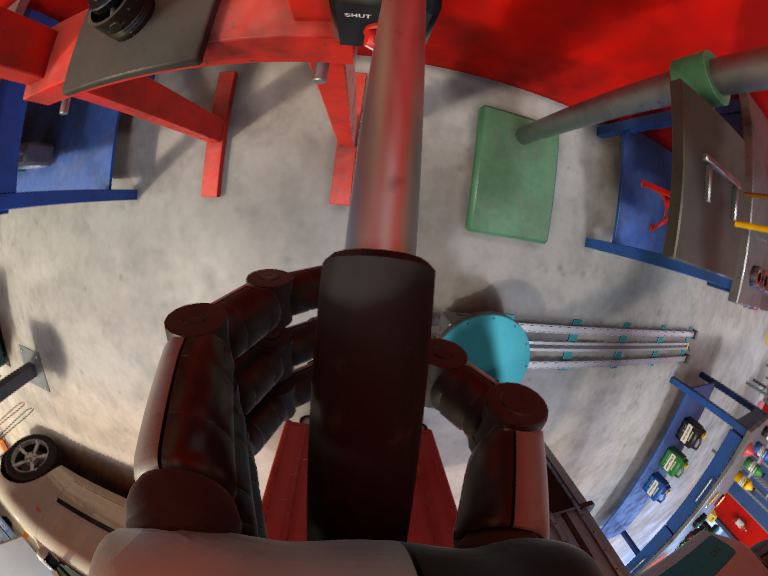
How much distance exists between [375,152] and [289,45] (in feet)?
1.247

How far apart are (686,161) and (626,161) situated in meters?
1.034

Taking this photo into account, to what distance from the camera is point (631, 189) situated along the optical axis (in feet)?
3.596

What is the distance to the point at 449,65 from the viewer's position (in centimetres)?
107.4

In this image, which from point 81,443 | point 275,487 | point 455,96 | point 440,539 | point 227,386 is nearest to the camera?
point 227,386

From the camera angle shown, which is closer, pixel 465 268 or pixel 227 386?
pixel 227 386

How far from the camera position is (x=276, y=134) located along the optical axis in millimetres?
1141

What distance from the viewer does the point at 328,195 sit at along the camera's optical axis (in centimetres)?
122.3

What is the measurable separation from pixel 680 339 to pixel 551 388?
126.6cm

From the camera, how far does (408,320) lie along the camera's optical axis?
0.213ft

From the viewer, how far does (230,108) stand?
3.531 ft

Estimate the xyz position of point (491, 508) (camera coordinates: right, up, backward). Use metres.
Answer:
(0.024, -0.048, -0.055)

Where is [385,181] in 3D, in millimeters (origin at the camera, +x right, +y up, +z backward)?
(0, 25, -72)

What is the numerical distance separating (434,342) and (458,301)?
129.6 centimetres

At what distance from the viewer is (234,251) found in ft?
4.092

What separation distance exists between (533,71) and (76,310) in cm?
260.3

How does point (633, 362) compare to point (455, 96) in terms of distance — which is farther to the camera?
point (633, 362)

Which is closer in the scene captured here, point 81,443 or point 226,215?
point 226,215

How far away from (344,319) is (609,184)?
1.772 metres

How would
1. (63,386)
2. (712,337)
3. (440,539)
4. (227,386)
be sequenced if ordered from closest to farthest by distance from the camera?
(227,386) → (440,539) → (63,386) → (712,337)

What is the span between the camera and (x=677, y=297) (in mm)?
1501

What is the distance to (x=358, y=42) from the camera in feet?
0.869

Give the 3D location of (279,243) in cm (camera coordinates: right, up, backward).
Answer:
(-43.2, 18.4, -125.6)
